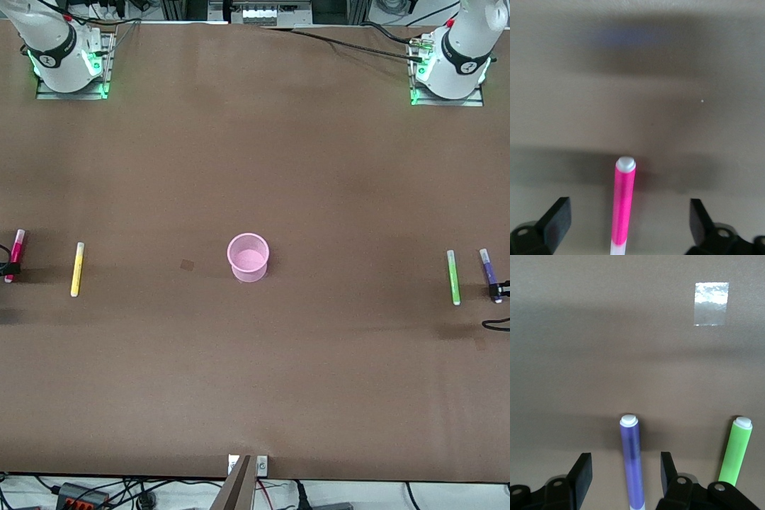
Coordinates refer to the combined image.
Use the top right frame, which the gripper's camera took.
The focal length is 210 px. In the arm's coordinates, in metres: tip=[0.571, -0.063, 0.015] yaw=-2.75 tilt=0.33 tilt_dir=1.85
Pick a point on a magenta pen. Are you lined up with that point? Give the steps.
Magenta pen: pixel (622, 208)
Where the gripper would land: (633, 192)
Offset right in the image: about -0.010 m
Offset up in the image: about -0.016 m
Image right, in the arm's axes = (cos(yaw), sin(yaw)) = (cos(-2.75), sin(-2.75)) = (-0.924, -0.382)
Image up, in the arm's axes = (-sin(yaw), cos(yaw)) = (0.382, -0.924)
Move = offset right * image right + offset up * image up = -0.010 * (-0.924, -0.382) + (-0.016) * (0.382, -0.924) = (0.003, 0.019) m
Target = tip + move = (0.571, -0.063) + (0.003, 0.019) = (0.574, -0.044) m
Length of the move = sqrt(0.003^2 + 0.019^2) = 0.019 m
Lined up (within 0.02 m)? 0.019 < 0.02, so yes
